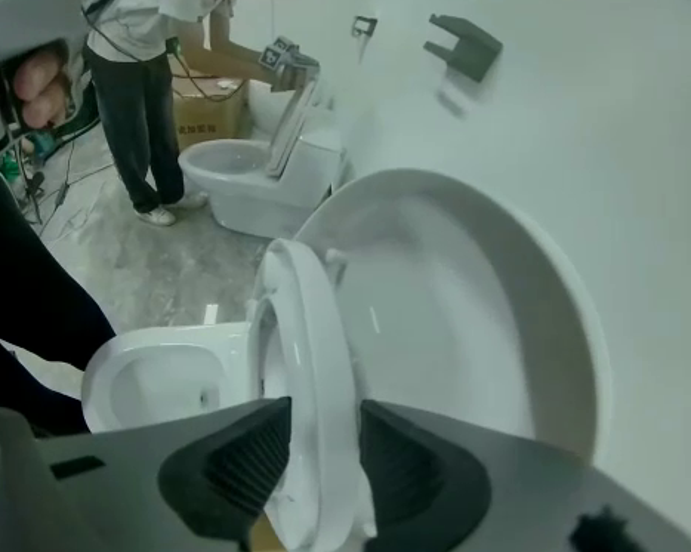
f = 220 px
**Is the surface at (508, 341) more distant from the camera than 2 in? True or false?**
True.

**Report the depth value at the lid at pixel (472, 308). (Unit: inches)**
About 4.4 in.

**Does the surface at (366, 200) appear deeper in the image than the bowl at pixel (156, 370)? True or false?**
False.

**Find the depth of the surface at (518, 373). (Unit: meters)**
About 0.085 m.

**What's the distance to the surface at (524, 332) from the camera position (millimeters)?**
About 85 mm.

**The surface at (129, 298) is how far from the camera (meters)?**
About 0.759 m.

